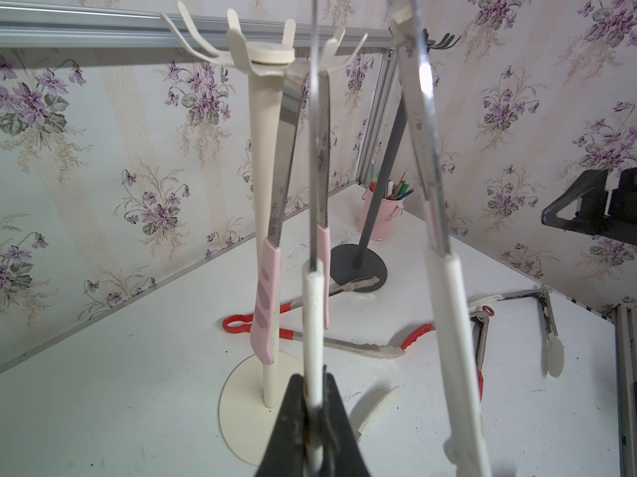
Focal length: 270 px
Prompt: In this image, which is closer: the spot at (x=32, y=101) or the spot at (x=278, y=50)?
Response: the spot at (x=278, y=50)

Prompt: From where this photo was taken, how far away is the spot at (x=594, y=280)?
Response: 669 millimeters

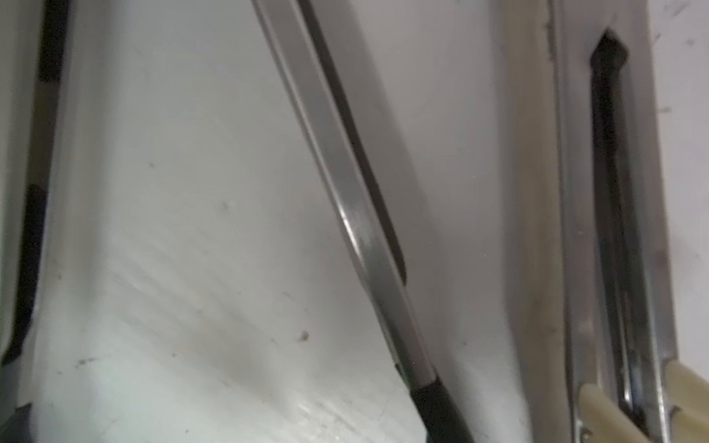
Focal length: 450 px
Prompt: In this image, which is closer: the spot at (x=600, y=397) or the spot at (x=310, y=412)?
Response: the spot at (x=600, y=397)

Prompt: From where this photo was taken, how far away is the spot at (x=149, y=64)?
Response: 100 millimeters

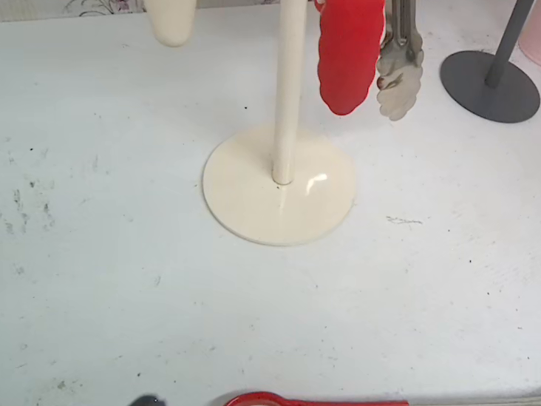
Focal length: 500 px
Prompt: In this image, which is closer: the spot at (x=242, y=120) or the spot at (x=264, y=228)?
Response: the spot at (x=264, y=228)

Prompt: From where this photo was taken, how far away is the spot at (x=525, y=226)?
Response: 463 millimeters

